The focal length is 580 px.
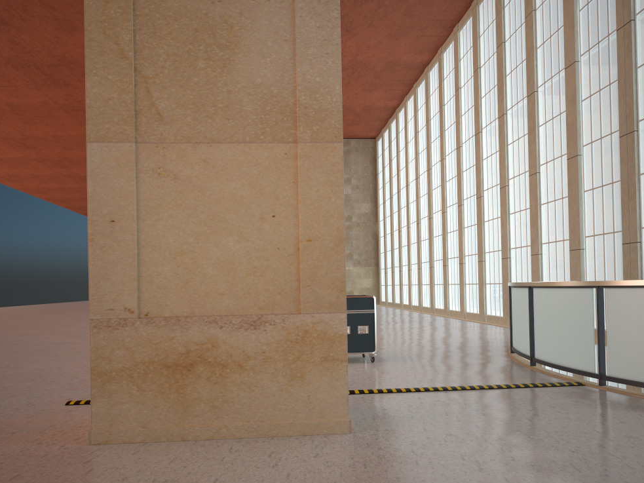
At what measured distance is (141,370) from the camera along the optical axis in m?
6.72

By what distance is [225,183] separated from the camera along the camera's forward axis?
23.0 ft

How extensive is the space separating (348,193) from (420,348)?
47.0 metres

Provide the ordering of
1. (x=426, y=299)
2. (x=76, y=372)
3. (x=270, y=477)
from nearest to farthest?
(x=270, y=477), (x=76, y=372), (x=426, y=299)

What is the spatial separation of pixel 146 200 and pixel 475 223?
28189mm

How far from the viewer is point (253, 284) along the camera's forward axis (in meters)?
6.94

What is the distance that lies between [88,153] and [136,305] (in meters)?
1.87

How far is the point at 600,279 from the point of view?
2048cm

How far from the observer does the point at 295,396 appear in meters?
6.85

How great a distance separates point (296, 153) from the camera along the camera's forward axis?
7.11 meters

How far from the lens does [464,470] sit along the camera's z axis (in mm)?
5373

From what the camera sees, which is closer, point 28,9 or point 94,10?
point 94,10

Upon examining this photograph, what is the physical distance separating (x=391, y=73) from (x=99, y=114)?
3916 centimetres

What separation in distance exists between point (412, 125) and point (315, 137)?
137ft

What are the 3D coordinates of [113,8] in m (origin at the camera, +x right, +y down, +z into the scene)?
(-2.46, -2.74, 7.02)

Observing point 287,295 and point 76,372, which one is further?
point 76,372

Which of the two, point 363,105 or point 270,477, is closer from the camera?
point 270,477

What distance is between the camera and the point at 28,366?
1373 centimetres

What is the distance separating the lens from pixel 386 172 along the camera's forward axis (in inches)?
2281

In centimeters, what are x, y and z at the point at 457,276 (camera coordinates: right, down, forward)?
(843, 217, 3599)

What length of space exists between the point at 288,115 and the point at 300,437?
386 cm

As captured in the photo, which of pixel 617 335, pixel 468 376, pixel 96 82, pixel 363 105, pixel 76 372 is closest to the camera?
pixel 96 82

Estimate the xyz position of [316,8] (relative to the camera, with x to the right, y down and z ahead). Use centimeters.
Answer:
(-7, -282, 724)
